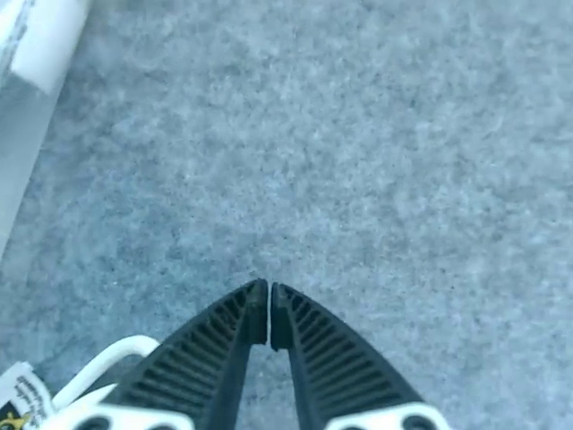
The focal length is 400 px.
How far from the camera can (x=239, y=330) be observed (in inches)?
4.09

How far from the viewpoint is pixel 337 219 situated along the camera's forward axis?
13.8 cm

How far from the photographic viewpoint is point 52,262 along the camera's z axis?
0.474 feet

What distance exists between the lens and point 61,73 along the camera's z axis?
15.4 cm

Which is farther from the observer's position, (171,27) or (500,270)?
(171,27)

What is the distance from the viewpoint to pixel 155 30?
0.510 ft

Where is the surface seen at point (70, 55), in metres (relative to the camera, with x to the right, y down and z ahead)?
(-0.087, -0.061, 0.156)

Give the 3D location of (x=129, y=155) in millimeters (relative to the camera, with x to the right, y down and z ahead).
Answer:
(-61, -22, 148)

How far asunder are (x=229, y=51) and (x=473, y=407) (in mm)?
147

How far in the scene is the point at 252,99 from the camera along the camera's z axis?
0.147 metres

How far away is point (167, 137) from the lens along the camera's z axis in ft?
0.484

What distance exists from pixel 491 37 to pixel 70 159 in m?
0.159

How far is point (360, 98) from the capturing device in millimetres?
144

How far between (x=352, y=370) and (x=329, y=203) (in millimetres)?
63

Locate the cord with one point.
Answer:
[99, 363]

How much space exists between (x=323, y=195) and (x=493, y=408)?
85mm
